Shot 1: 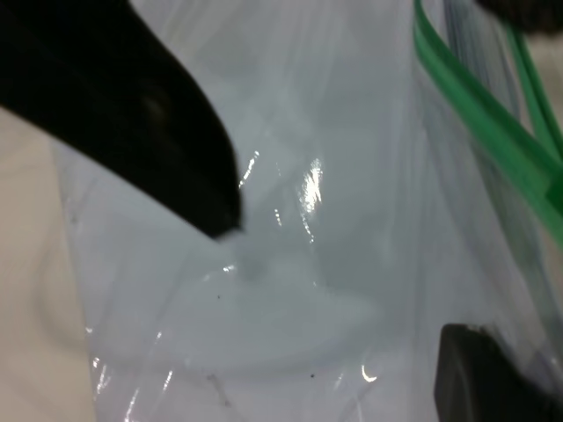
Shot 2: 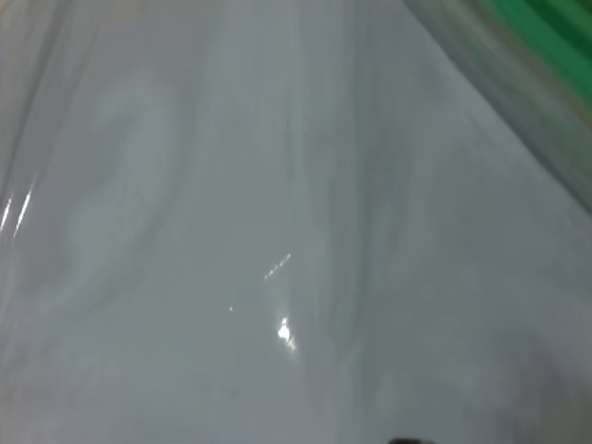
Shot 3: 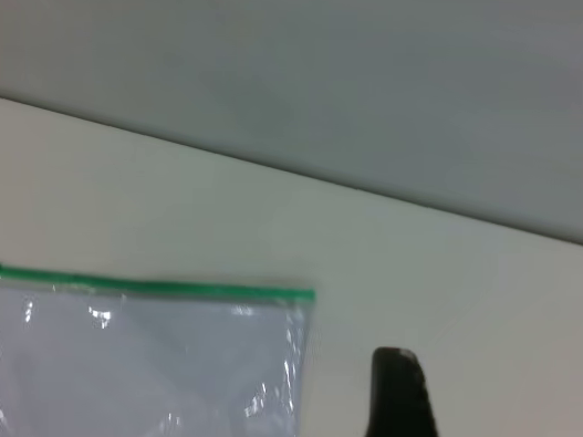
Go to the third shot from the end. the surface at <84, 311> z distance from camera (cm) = 24.9
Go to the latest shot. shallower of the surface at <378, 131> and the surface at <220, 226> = surface at <378, 131>
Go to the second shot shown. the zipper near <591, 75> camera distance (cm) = 17.8
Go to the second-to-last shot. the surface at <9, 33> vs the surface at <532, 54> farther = surface at <9, 33>
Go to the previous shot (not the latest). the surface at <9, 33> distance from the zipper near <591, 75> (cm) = 24.1
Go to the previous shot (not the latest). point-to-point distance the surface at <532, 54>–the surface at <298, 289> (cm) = 7.6
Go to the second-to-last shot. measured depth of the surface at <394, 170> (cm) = 20.0
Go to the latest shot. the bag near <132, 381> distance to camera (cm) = 60.6
